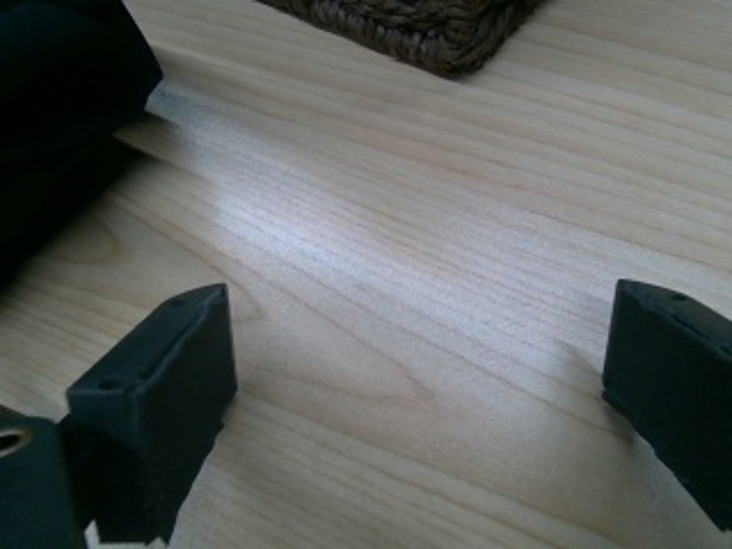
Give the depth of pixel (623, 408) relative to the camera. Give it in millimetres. Around 88 millimetres
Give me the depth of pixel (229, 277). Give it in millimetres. Around 121 millimetres
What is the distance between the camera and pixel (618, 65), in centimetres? Around 15 centimetres
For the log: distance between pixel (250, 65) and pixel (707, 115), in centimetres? Around 14 centimetres
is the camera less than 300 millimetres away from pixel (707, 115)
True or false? True
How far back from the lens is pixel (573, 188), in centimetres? Around 13 centimetres
